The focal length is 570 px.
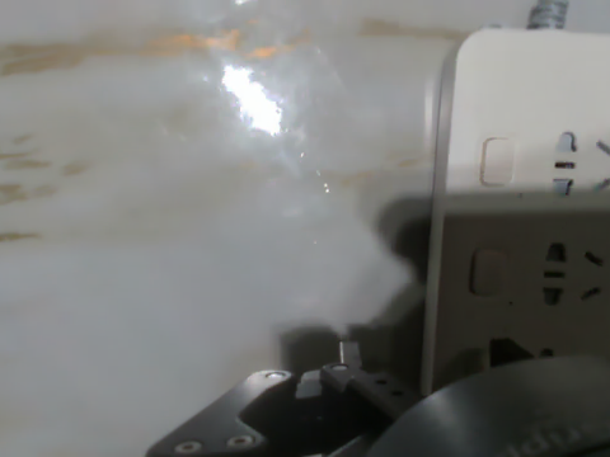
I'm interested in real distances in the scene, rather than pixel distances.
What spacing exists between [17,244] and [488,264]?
194 millimetres

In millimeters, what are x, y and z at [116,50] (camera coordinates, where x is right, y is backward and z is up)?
(-77, -239, 73)

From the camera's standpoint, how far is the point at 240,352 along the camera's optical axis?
252 mm

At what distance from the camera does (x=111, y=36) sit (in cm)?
23.9

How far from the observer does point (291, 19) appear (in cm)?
23.7

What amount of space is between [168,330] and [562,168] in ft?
0.569

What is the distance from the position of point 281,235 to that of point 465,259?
0.078 metres

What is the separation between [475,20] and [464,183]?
2.85 inches

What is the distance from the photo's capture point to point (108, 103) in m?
0.242

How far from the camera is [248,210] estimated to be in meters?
0.245

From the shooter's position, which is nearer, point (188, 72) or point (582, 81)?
point (582, 81)

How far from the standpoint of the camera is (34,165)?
24.5 cm

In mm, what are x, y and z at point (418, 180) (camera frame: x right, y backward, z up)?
(48, -243, 20)

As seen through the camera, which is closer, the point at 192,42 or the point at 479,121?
the point at 479,121

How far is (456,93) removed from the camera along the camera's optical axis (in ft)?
0.690

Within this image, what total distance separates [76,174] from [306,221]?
0.321 feet

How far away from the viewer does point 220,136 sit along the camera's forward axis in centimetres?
24.2

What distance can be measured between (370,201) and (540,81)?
0.080m

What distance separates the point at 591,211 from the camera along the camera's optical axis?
21.3 cm

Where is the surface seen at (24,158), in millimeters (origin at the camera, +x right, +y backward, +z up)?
(-116, -245, 29)

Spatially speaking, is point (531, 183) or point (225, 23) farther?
point (225, 23)
